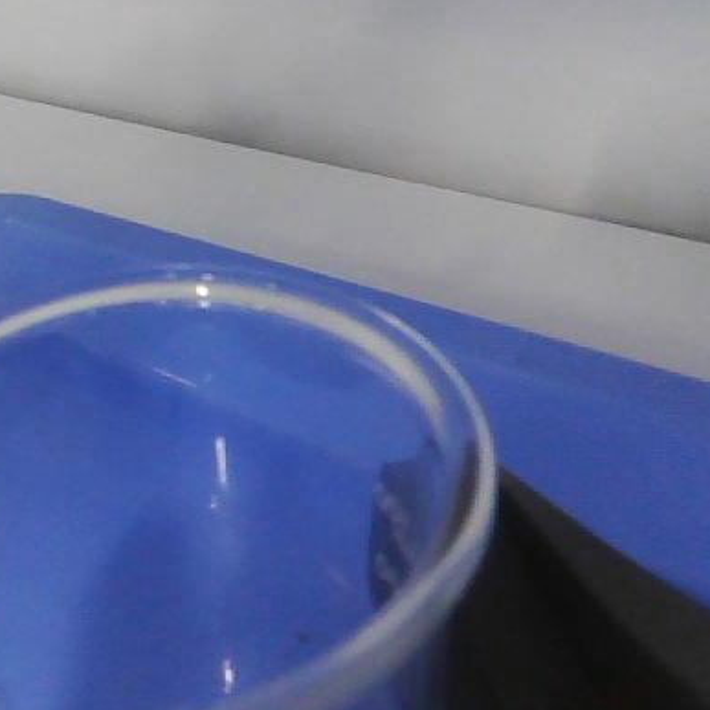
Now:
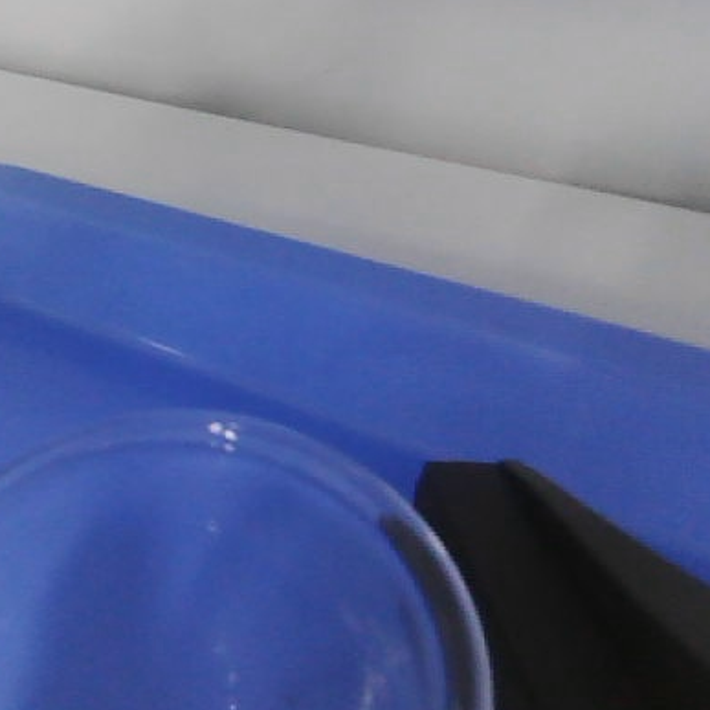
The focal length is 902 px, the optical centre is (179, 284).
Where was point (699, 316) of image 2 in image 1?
[709, 349]
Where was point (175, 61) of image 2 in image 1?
[191, 91]
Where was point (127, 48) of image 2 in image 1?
[144, 78]
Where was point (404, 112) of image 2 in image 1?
[417, 143]
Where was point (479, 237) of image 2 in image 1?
[491, 268]
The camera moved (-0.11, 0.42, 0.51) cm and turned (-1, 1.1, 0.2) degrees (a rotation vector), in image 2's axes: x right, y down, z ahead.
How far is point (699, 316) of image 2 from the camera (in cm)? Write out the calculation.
Match in image 1: (709, 349)
Lens distortion: small
Without the rotation = (709, 349) rotated by (1, -1.1, -0.2) degrees = (686, 331)
Disparity in y = 331 − 316 = 15 px
Pixels from centre = 331 − 284 = 47 px
Depth = (focal length × move down − pixels from centre × move ahead) ÷ disparity = (902 × 0.42 − 47 × 0.51) ÷ 15 = (378.84 − 23.97) ÷ 15 = 354.87 ÷ 15 = 23.7 cm
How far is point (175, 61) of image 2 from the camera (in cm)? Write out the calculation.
Match in image 1: (191, 91)
Lens distortion: small
Without the rotation = (191, 91) rotated by (1, -1.1, -0.2) degrees = (173, 74)
Disparity in y = 74 − 61 = 13 px
Pixels from centre = 74 − 284 = -210 px
Depth = (focal length × move down − pixels from centre × move ahead) ÷ disparity = (902 × 0.42 − (-210) × 0.51) ÷ 13 = (378.84 − (-107.1)) ÷ 13 = 485.94 ÷ 13 = 37.4 cm
